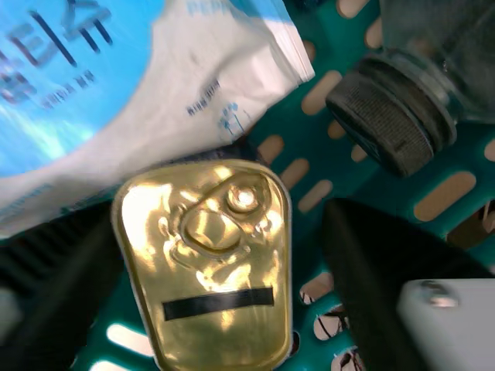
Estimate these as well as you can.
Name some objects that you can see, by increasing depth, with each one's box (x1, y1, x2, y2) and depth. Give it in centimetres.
1. blue and white packet: [0, 0, 314, 237]; 8.0 cm
2. clear plastic bottle: [327, 0, 495, 176]; 8.6 cm
3. gold sardine can: [112, 160, 292, 371]; 10.3 cm
4. green plastic basket: [73, 0, 495, 371]; 12.5 cm

